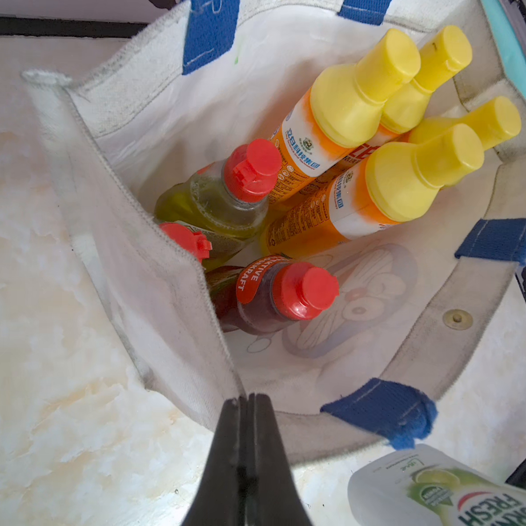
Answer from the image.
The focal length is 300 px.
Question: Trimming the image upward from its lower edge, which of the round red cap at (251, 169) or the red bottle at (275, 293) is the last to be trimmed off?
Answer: the round red cap

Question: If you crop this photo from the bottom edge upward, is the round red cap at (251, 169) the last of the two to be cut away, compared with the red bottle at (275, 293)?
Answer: yes

